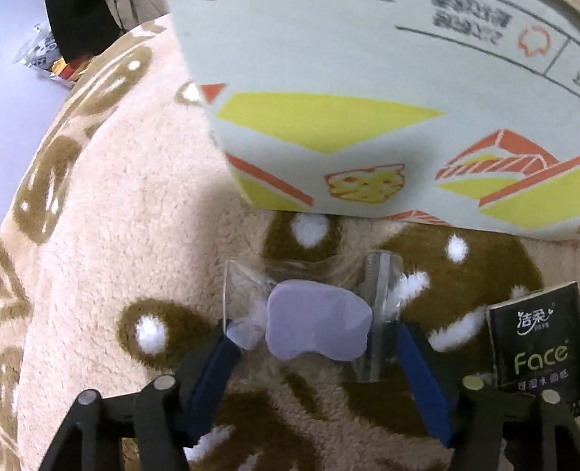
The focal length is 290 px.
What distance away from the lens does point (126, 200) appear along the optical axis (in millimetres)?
152

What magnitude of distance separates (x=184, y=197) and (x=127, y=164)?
0.168ft

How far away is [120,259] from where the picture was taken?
14.3cm

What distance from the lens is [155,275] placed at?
14.0 centimetres

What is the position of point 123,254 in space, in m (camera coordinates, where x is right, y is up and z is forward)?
(-0.095, -0.009, 0.144)

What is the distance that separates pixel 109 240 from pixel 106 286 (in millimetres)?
27

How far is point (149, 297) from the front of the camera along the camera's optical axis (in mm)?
136

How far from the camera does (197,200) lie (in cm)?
15.1

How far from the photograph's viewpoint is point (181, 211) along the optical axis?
0.491ft

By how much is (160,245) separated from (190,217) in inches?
0.89

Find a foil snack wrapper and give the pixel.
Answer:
(44, 57)

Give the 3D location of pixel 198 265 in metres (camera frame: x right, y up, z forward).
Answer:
(-0.047, -0.015, 0.141)

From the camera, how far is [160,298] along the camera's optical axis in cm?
13.6

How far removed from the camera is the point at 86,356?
0.115 meters
